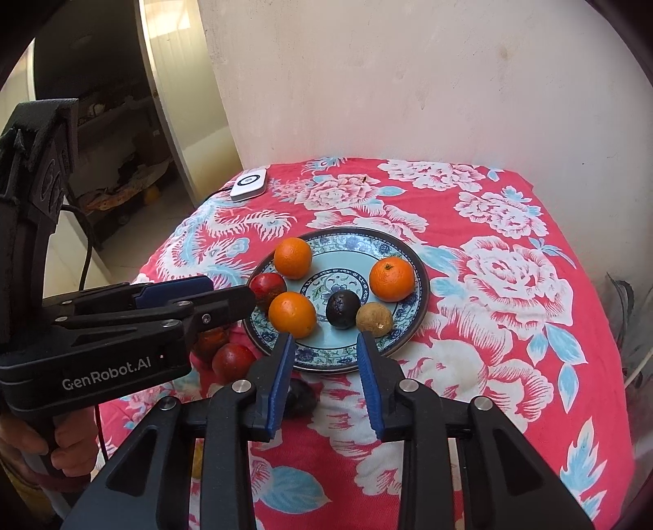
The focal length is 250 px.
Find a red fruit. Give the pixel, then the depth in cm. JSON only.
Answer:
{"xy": [267, 286], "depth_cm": 18.3}

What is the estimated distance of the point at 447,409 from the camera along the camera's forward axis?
7.0 cm

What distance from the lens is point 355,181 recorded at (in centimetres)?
35.8

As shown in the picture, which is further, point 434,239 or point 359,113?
point 359,113

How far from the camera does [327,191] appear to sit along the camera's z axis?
1.143 feet

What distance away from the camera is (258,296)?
0.183 m

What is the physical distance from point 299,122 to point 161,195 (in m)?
2.853

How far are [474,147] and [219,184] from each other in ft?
5.243

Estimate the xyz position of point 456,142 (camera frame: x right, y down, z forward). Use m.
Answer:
(0.220, -0.225, 0.346)

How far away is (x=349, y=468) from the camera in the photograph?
0.109 metres

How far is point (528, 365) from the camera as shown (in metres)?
0.125

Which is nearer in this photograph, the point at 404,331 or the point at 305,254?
the point at 404,331

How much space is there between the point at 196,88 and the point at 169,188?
70.13 inches

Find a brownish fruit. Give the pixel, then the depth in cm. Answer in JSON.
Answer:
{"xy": [374, 318], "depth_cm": 15.5}

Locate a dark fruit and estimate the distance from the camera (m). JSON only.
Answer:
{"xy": [299, 398], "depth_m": 0.128}

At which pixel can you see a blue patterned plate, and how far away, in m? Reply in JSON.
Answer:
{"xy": [415, 310], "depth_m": 0.170}

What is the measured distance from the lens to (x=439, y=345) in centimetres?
15.6

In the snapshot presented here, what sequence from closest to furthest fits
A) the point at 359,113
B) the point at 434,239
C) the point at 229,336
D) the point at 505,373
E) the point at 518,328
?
the point at 505,373 → the point at 518,328 → the point at 229,336 → the point at 434,239 → the point at 359,113

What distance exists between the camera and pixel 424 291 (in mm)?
174

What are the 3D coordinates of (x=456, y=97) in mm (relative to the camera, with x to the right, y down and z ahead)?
(208, -284, 290)

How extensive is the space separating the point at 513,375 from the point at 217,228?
373 mm
